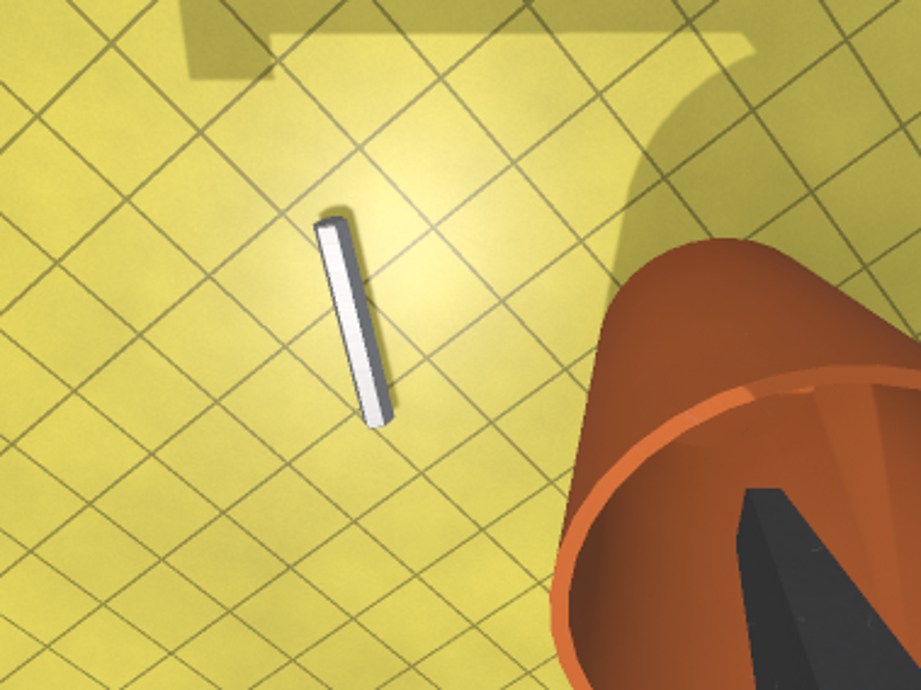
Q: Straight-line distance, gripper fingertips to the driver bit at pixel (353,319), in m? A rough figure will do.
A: approx 0.10 meters
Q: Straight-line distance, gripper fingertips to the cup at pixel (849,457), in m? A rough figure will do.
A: approx 0.14 meters
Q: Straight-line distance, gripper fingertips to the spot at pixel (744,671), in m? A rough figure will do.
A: approx 0.11 meters
